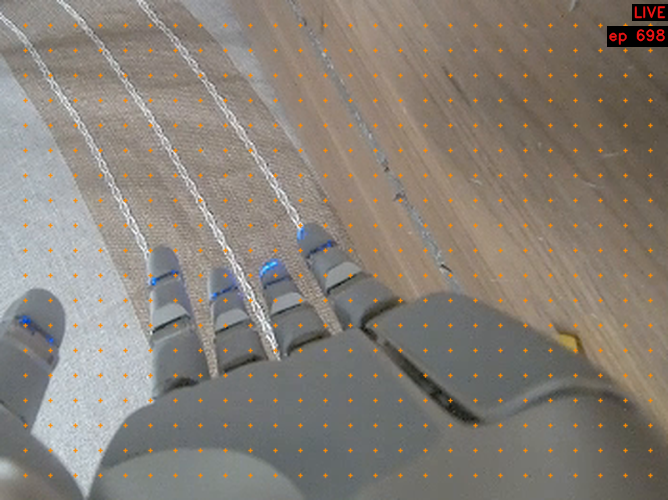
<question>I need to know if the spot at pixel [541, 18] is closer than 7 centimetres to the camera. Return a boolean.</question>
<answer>false</answer>
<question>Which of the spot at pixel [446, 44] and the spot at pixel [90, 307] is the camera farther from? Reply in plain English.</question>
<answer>The spot at pixel [90, 307] is deeper.</answer>
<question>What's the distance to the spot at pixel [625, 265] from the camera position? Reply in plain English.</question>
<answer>Somewhere near 18.0 centimetres.</answer>
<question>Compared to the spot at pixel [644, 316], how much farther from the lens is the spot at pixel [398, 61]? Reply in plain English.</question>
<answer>My estimate is 7.7 centimetres.</answer>
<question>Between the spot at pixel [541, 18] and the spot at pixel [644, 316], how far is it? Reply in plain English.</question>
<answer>Looks like 10.2 centimetres.</answer>
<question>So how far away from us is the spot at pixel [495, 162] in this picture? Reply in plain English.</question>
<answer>21.9 centimetres, roughly.</answer>
